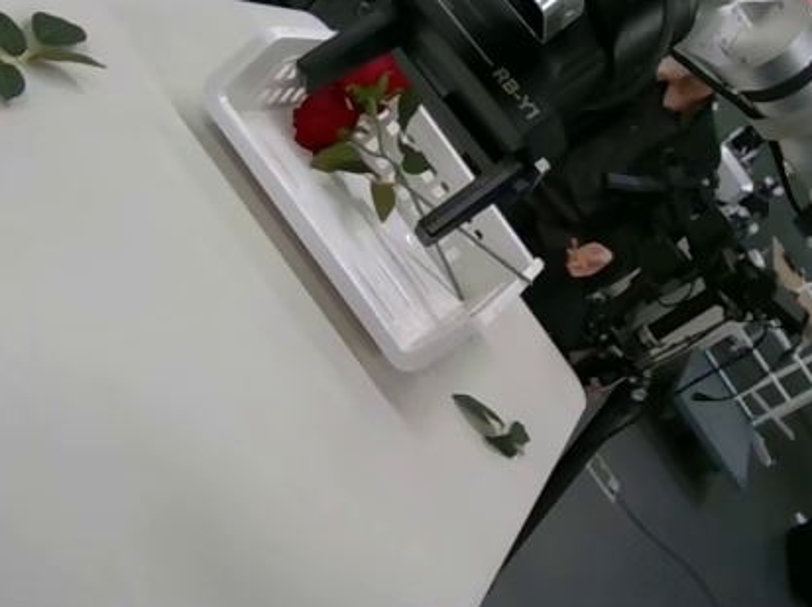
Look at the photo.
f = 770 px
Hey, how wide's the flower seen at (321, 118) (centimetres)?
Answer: Approx. 7.7 cm
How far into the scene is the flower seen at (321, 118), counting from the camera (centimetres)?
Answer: Approx. 88.2 cm
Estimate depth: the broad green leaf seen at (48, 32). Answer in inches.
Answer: Approx. 26.4 in
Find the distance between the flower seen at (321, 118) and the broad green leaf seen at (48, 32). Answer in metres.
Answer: Approx. 0.293 m
